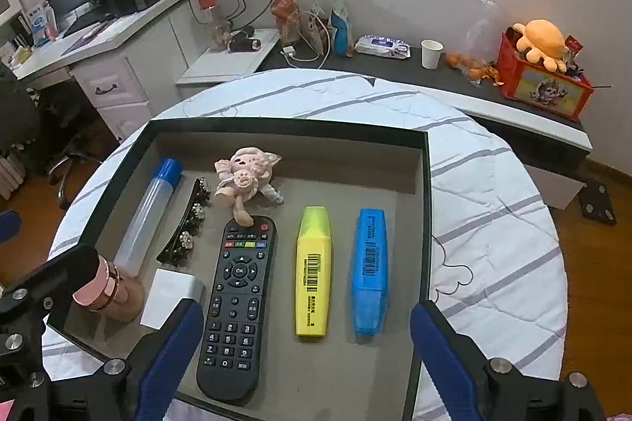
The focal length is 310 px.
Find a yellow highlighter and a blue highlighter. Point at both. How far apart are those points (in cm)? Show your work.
Yellow highlighter: at (314, 243), depth ≈ 23.4 cm
Blue highlighter: at (370, 256), depth ≈ 22.5 cm
Gap in the image plane ≈ 4.2 cm
Depth gap = 23.4 − 22.5 = 0.9 cm
Distance = √(gap in the image plane² + depth gap²) = √(4.2² + 0.9²) = 4.3 cm
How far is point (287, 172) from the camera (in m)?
0.292
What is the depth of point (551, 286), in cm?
20.4
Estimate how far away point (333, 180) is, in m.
0.283
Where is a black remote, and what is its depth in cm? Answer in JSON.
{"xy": [228, 364], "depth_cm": 19.1}
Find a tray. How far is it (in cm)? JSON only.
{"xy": [339, 389], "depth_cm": 19.2}
